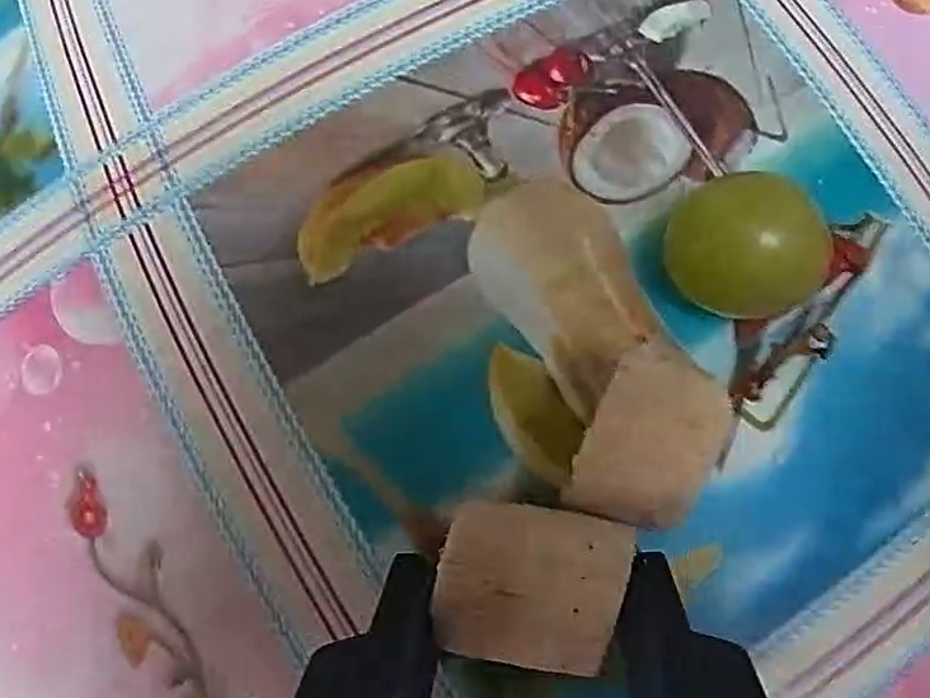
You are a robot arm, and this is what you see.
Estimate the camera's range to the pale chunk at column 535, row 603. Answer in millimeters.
It's 103 millimeters away.
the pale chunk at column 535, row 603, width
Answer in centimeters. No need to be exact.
Roughly 3 centimeters.
